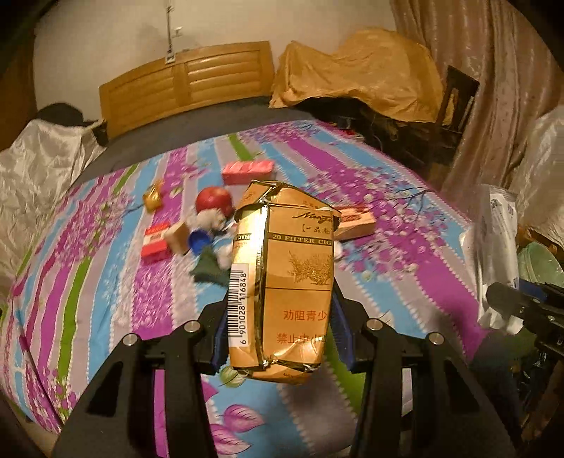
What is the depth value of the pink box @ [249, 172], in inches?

I'd say 20.1 inches.

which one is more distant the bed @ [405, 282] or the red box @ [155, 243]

Farther: the red box

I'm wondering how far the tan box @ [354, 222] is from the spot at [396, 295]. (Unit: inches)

I'd say 5.5 inches.

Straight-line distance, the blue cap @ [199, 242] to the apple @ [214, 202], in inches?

About 3.5 inches, straight-line.

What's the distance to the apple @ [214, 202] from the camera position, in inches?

Close to 15.5 inches.

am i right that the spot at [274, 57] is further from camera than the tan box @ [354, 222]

yes

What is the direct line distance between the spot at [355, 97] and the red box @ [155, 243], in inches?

~51.1 inches

